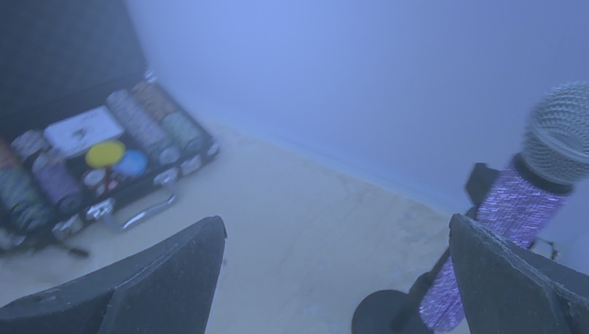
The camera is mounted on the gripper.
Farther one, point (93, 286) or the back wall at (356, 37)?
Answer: The back wall at (356, 37)
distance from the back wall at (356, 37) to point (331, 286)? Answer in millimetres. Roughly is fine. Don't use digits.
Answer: Three hundred forty-nine millimetres
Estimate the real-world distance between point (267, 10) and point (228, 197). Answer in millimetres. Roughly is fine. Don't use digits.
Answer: Two hundred eighty-six millimetres
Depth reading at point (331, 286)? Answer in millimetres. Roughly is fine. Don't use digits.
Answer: Five hundred sixty-one millimetres
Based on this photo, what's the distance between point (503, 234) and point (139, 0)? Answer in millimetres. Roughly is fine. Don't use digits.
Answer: Six hundred seventy-five millimetres
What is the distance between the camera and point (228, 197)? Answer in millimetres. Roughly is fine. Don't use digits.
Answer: Six hundred forty-eight millimetres
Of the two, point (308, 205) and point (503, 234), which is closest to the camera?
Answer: Point (503, 234)
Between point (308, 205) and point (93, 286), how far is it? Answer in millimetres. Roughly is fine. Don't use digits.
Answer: Five hundred sixty-eight millimetres
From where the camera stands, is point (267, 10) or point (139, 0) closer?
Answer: Point (267, 10)
